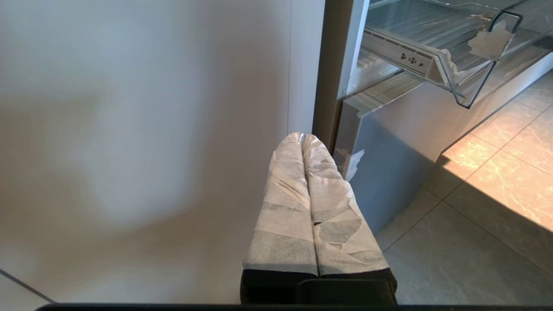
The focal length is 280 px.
Operator: between the white cabinet panel at (129,130) and the surface at (195,139) which is further from camera
Use a full sentence.
Robot: In this photo, of the white cabinet panel at (129,130) and the surface at (195,139), the more distant one is the surface at (195,139).
Operator: How far is it from the white cabinet panel at (129,130) over to the surface at (138,257)? Use a full sentence.
Robot: Measured point to point, the white cabinet panel at (129,130) and the surface at (138,257) are 285mm apart.
Operator: Compute the norm of the vector from the surface at (414,21) to the surface at (195,139). Use a full sentence.
Robot: Between the surface at (414,21) and the surface at (195,139), the distance is 598mm.
Operator: Calculate the distance from the surface at (466,238) to the surface at (487,159). Use a full sentence.
Robot: The real-world distance between the surface at (466,238) and the surface at (487,159) is approximately 526mm.
Operator: Which is the more faraway one, the surface at (414,21) or the surface at (466,238)? Use a full sentence.
Robot: Between the surface at (414,21) and the surface at (466,238), the more distant from the lens is the surface at (466,238).
Operator: Does the camera see the surface at (399,31) from a shorter distance than the surface at (426,259)? True or false?
Robot: True.
Operator: Of the surface at (487,159) and the surface at (138,257), which lies nearer to the camera? Use a full sentence.
Robot: Between the surface at (487,159) and the surface at (138,257), the one closer to the camera is the surface at (138,257).
